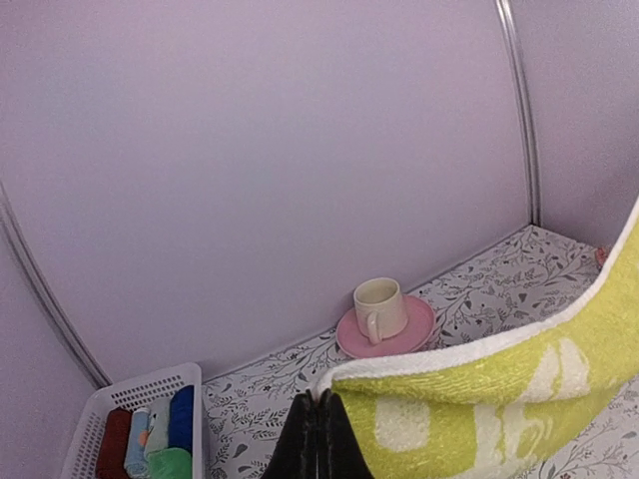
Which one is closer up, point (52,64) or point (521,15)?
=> Point (52,64)
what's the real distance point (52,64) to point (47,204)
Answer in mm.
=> 253mm
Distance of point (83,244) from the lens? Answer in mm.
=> 528mm
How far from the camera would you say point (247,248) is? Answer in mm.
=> 632mm
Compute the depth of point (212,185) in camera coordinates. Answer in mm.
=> 580mm
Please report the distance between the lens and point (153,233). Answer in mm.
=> 567mm
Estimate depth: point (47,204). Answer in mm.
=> 486mm
